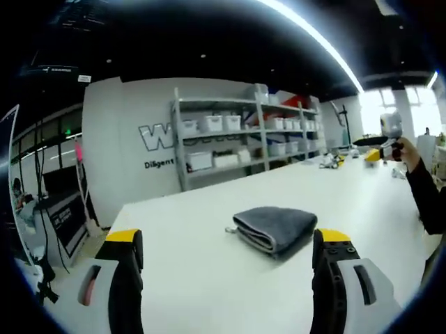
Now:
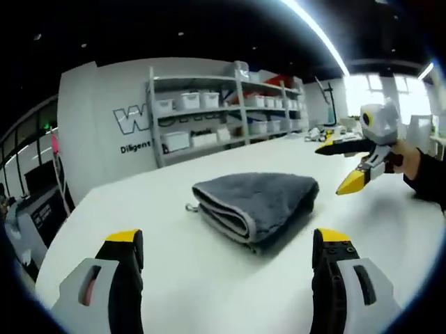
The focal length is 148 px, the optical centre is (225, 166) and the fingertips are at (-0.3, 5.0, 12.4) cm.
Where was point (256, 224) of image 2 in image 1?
[276, 241]
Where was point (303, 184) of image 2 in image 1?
[307, 218]
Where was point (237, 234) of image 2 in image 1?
[265, 248]
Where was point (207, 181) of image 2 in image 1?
[243, 212]
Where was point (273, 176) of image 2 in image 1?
[288, 211]
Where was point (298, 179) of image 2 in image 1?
[303, 215]
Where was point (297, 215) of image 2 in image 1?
[304, 237]
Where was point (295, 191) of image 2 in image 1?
[302, 222]
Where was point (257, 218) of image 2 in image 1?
[277, 238]
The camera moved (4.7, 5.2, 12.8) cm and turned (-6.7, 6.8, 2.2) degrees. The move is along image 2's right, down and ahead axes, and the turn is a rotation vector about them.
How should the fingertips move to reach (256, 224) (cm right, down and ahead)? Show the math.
Match in image 1: (276, 241)
Lens distortion: too large to triangulate
Depth by eye ≈ 16.5 cm
Right of the camera ≈ 3.7 cm
Down from the camera ≈ 6.9 cm
From the fingertips = (right, down, depth) − fingertips = (3.7, 6.9, 16.5) − (-0.3, 5.0, 12.4) = (4.0, 1.9, 4.1) cm
Would the fingertips close on that exact spot? no
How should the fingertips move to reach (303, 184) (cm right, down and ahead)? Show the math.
Match in image 1: (307, 218)
Lens distortion: too large to triangulate
Depth by eye ≈ 21.2 cm
Right of the camera ≈ 12.5 cm
Down from the camera ≈ 2.9 cm
From the fingertips = (right, down, depth) − fingertips = (12.5, 2.9, 21.2) − (-0.3, 5.0, 12.4) = (12.8, -2.1, 8.8) cm
Would the fingertips close on that exact spot? no
